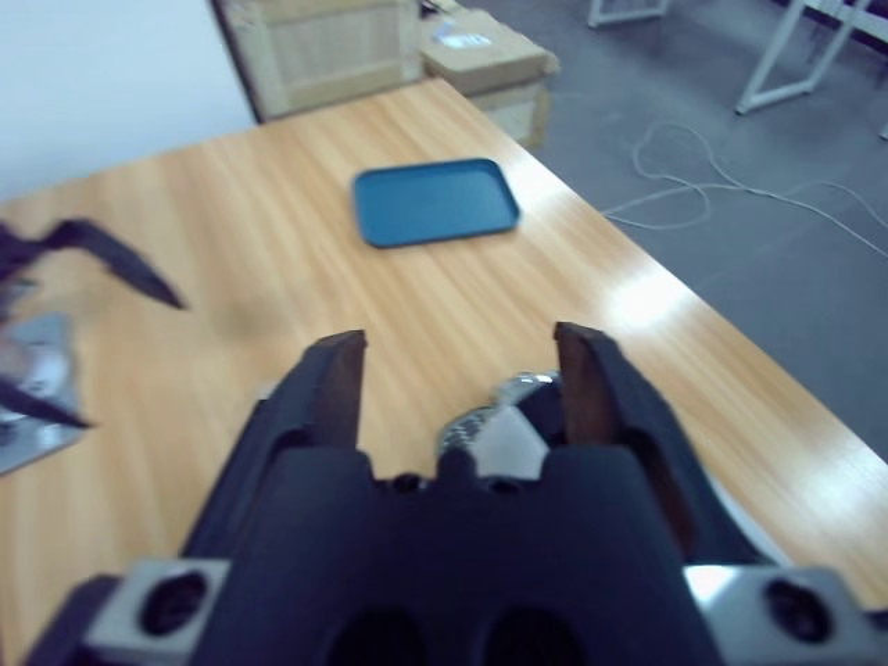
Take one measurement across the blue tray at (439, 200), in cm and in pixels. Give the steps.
Physical span ≈ 24.3 cm
Opposite edges: (357, 211), (511, 191)
Span in the image = √((511 − 357)² + (211 − 191)²) = 155 px
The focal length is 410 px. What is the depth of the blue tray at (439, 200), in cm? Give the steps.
Depth = focal length × physical span ÷ span in the image = 410 × 24.3 ÷ 155 = 64.3 cm
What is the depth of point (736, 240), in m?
1.741
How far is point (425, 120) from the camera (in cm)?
77.1
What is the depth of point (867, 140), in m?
2.262
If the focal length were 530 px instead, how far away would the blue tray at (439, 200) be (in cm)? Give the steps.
Depth = focal length × physical span ÷ span in the image = 530 × 24.3 ÷ 155 = 83.1 cm
